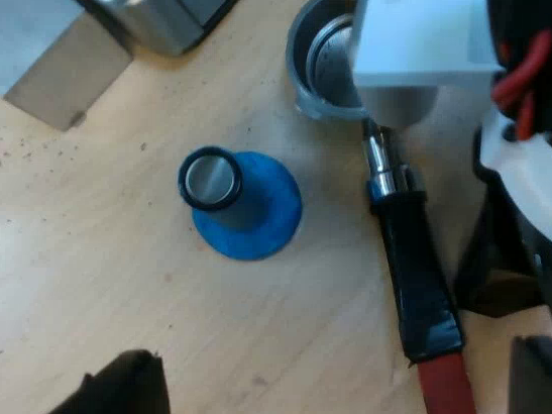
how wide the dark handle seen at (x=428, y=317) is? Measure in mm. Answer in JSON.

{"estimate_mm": 21}

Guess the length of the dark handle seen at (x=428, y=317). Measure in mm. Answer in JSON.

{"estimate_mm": 69}

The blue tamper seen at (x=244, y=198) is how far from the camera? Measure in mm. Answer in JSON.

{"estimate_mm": 229}

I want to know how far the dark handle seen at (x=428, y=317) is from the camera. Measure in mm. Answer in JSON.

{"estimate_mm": 257}

